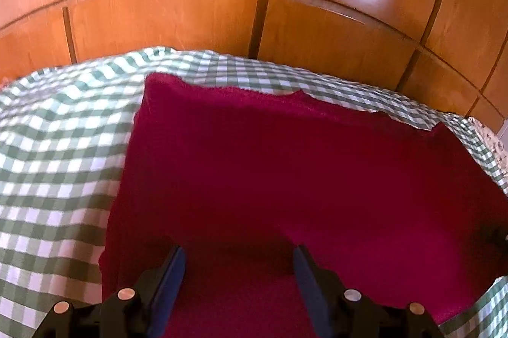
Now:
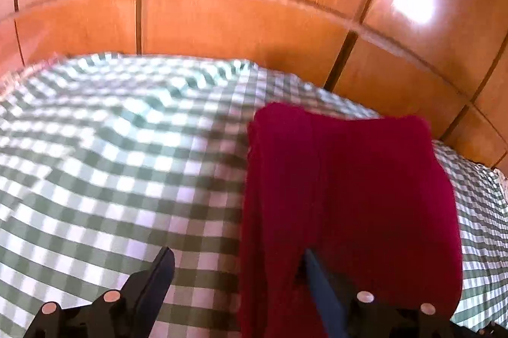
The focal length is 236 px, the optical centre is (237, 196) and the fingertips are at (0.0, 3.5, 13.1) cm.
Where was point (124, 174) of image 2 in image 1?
[35, 159]
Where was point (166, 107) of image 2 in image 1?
[75, 99]
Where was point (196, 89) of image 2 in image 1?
[103, 80]
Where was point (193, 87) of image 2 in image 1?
[99, 78]
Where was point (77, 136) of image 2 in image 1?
[7, 138]
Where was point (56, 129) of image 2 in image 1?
out of view
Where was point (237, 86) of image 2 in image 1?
[143, 69]
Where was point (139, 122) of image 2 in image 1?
[51, 116]
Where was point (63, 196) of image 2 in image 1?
out of view
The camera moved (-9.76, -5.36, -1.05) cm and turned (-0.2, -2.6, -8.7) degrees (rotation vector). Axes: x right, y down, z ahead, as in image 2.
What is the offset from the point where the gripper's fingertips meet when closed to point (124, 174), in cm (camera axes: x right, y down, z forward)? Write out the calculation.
Match in image 1: (35, 159)
Lens distortion: too large to triangulate
Depth by eye ≈ 20.4 cm
Right of the camera ≈ -10.7 cm
Down from the camera ≈ -2.0 cm
Offset = (right, down, depth) − fingertips = (-10.7, -2.0, 20.4) − (0.0, 3.5, 13.1) = (-10.7, -5.5, 7.3) cm
Between the fingers? no
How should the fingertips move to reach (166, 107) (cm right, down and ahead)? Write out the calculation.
Match in image 1: (75, 99)
Lens distortion: too large to triangulate
Depth by eye ≈ 25.5 cm
Right of the camera ≈ -8.3 cm
Down from the camera ≈ -10.5 cm
Offset = (right, down, depth) − fingertips = (-8.3, -10.5, 25.5) − (0.0, 3.5, 13.1) = (-8.3, -14.0, 12.4) cm
Between the fingers? no
